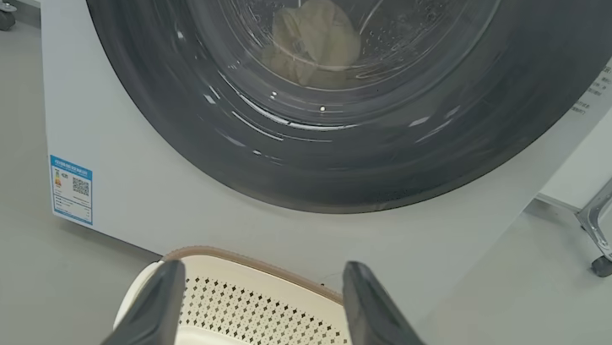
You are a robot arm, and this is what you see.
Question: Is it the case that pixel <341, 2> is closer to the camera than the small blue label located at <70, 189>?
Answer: yes

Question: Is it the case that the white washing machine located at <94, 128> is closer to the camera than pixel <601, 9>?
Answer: no

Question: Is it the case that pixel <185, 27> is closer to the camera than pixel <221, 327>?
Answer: yes

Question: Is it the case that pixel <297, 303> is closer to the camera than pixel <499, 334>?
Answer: yes

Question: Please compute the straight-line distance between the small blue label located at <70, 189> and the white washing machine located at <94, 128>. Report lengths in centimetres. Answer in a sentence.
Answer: The direct distance between the small blue label located at <70, 189> and the white washing machine located at <94, 128> works out to 12.2 centimetres.

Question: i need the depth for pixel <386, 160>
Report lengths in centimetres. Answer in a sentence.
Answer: From the viewpoint of this photo, pixel <386, 160> is 42.0 centimetres away.

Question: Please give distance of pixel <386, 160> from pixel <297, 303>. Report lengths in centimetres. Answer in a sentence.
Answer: Between pixel <386, 160> and pixel <297, 303>, the distance is 21.4 centimetres.

